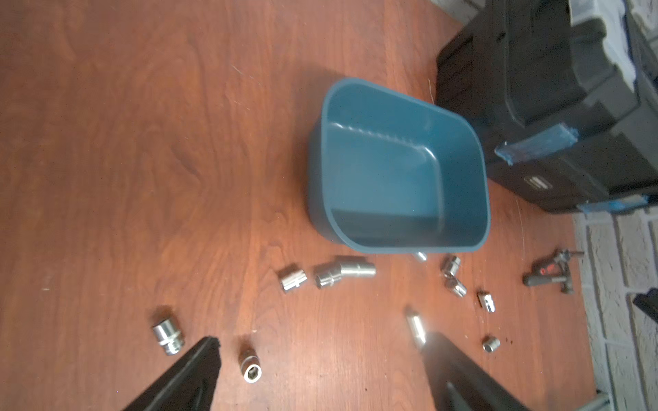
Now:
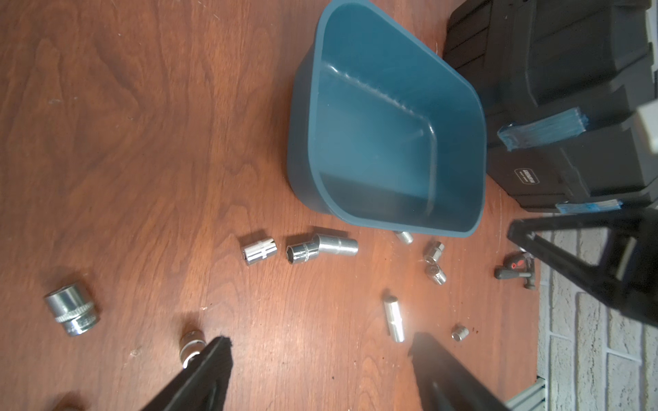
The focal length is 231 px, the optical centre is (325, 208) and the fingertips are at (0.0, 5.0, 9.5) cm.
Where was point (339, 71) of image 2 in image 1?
[344, 126]
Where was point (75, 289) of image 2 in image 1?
[170, 320]
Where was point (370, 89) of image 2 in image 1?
[372, 134]
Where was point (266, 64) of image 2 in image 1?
[286, 133]
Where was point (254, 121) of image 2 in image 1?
[280, 178]
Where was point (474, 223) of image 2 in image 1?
[482, 236]
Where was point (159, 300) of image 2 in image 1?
[222, 326]
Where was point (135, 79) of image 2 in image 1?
[198, 166]
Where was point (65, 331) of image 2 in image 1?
[165, 351]
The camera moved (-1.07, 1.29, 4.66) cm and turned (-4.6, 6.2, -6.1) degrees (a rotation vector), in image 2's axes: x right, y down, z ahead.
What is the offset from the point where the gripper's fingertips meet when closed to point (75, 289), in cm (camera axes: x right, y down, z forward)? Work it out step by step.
In image 1: (170, 320)
Lens distortion: small
Corrected for the turn = (170, 320) rotated by (4.6, -6.2, 6.1) degrees = (126, 287)
Shift in x = 126 - 75 = 51 px
Pixels from centre = 126 - 325 = -199 px
Depth = (focal length · move right - pixels from centre · move ahead) / shift = (231 · (-1.07) - (-199) · 4.66) / 51 = (-247.17 - (-927.34)) / 51 = 680.17 / 51 = 13.3 cm
Right of the camera ≈ -14.5 cm
Down from the camera ≈ 4.4 cm
Offset = (right, down, depth) - fingertips = (-14.5, 4.4, 13.3) - (0.0, 5.0, 9.5) = (-14.5, -0.6, 3.8) cm
If I closed now, would that point be between the fingertips? no
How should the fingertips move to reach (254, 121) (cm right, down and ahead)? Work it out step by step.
In image 1: (280, 178)
Lens distortion: small, but non-square pixels can throw off triangulation
Depth ≈ 19.8 cm
Right of the camera ≈ -6.1 cm
Down from the camera ≈ -7.0 cm
Offset = (right, down, depth) - fingertips = (-6.1, -7.0, 19.8) - (0.0, 5.0, 9.5) = (-6.1, -12.0, 10.3) cm
If I closed now, would that point be between the fingertips? no
